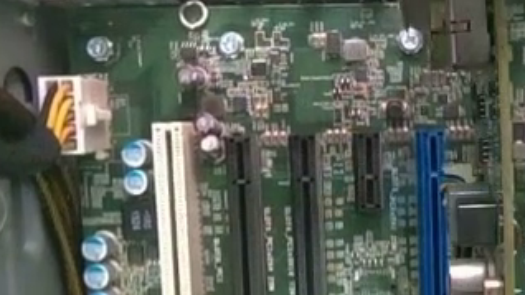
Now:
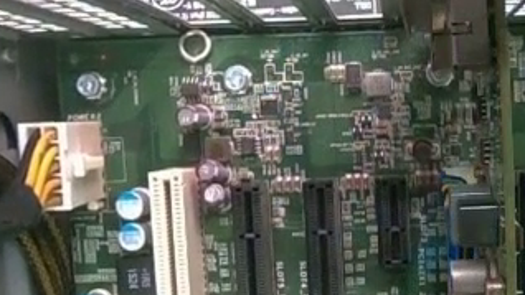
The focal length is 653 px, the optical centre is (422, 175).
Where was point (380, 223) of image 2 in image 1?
[357, 173]
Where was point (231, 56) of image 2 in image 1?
[226, 24]
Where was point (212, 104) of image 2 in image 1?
[208, 66]
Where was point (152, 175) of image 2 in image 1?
[155, 126]
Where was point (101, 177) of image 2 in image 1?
[108, 129]
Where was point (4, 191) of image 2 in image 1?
[30, 131]
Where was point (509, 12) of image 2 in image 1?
out of view
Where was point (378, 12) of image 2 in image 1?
out of view
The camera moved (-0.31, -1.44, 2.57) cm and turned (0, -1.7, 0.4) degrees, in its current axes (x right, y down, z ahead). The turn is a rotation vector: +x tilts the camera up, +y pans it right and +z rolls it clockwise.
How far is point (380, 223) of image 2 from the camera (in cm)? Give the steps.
Match in image 1: (357, 173)
Lens distortion: small
With the camera's turn undone = (357, 173) rotated by (0, 1.7, -0.4) degrees = (377, 173)
Parallax in y = 173 - 223 = -50 px
Pixels from centre = 173 - 175 = -2 px
Depth = (focal length * move down - pixels from centre * move ahead) / parallax = (653 * (-1.44) - (-2) * 2.57) / (-50) = (-940.32 - (-5.14)) / (-50) = -935.18 / (-50) = 18.7 cm
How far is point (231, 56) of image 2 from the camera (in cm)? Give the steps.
Match in image 1: (226, 24)
Lens distortion: small
With the camera's turn undone = (226, 24) rotated by (0, 1.7, -0.4) degrees = (246, 27)
Parallax in y = 27 - 56 = -29 px
Pixels from centre = 27 - 175 = -148 px
Depth = (focal length * move down - pixels from centre * move ahead) / parallax = (653 * (-1.44) - (-148) * 2.57) / (-29) = (-940.32 - (-380.36)) / (-29) = -559.96 / (-29) = 19.3 cm
